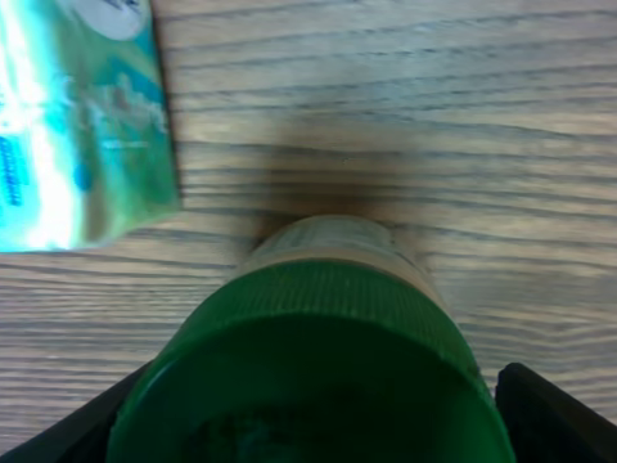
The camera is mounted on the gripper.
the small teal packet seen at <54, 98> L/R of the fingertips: left
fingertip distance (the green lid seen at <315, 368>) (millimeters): 36
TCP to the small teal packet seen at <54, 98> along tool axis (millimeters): 20
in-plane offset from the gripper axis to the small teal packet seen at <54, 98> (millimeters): left by 64, up by 60
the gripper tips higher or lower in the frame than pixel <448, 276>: lower
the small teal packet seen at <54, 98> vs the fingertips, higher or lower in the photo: higher
